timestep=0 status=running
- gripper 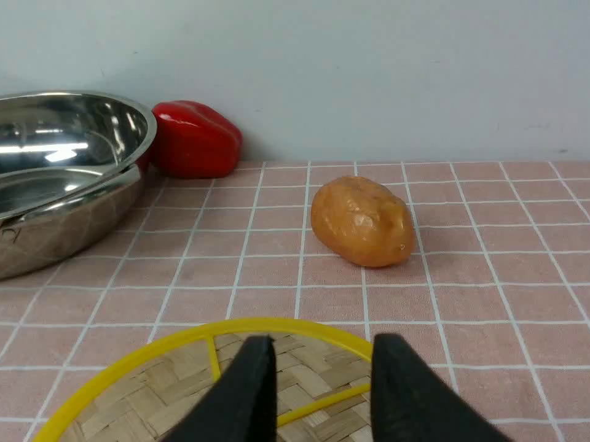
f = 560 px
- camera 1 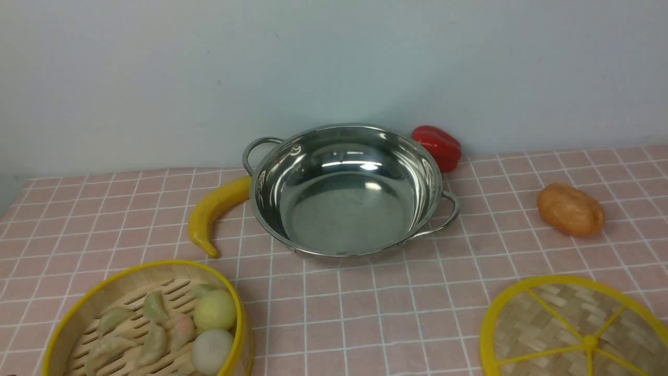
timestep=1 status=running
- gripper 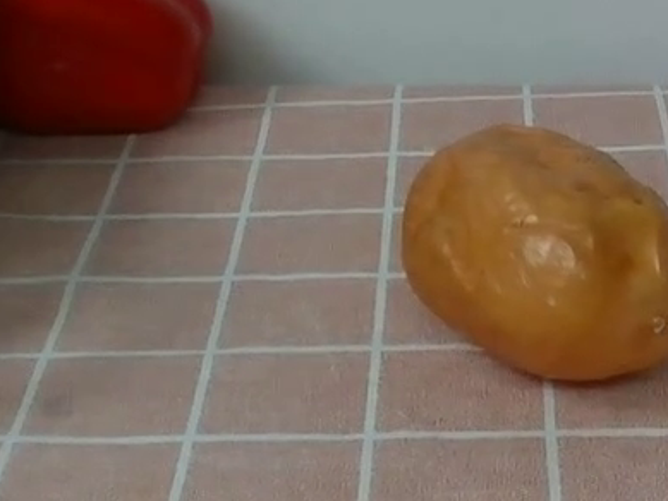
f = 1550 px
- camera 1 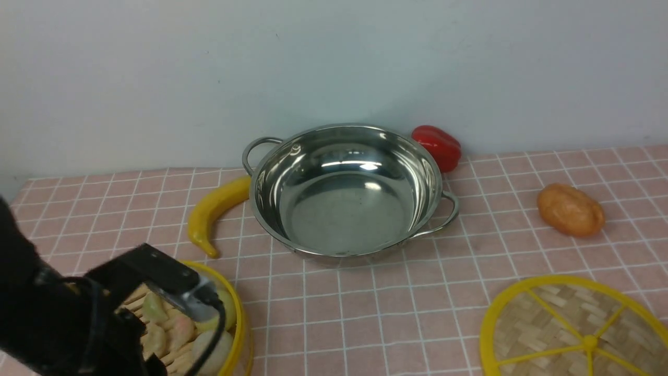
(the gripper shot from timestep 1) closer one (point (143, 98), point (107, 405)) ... point (107, 405)
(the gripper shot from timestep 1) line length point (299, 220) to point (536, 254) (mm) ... 144
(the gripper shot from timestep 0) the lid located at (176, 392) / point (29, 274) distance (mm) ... 202
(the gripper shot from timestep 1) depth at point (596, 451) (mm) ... 378
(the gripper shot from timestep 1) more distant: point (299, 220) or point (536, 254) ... point (299, 220)
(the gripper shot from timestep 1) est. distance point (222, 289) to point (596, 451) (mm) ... 133
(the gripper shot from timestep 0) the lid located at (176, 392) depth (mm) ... 282
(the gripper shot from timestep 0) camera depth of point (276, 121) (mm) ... 586
